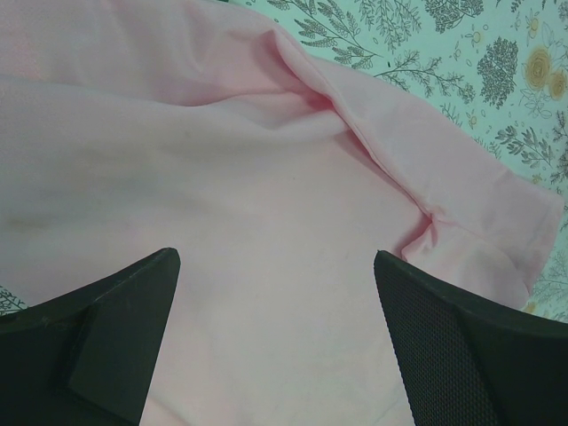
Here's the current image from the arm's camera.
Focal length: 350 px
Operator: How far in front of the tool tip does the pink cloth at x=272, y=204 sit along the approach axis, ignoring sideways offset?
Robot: I'd say 9.1 centimetres.
